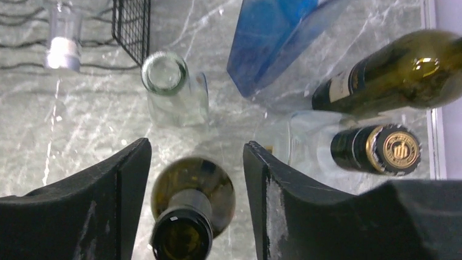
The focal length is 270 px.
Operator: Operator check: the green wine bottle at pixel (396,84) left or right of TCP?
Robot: right
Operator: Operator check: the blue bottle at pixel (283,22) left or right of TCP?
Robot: right
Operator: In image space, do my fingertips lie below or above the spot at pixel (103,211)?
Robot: above
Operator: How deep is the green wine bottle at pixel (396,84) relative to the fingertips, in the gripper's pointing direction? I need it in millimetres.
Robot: 97
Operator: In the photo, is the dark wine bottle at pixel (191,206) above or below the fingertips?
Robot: below
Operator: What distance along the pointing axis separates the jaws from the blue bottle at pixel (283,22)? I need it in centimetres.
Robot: 9.5
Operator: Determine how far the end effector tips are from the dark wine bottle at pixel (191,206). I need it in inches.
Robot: 1.3
